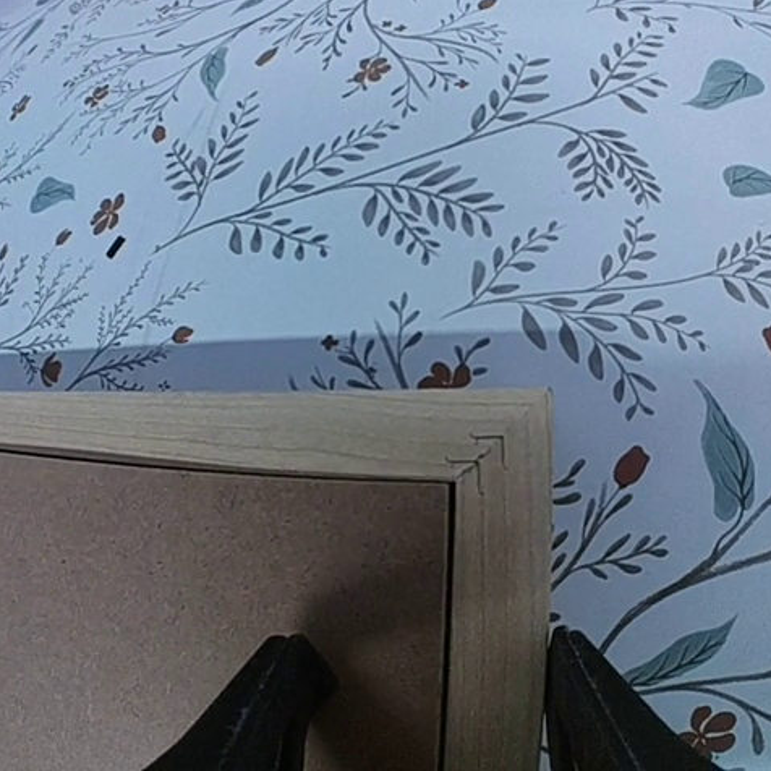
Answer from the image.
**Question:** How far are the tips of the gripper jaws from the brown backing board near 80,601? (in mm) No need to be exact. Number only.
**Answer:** 87

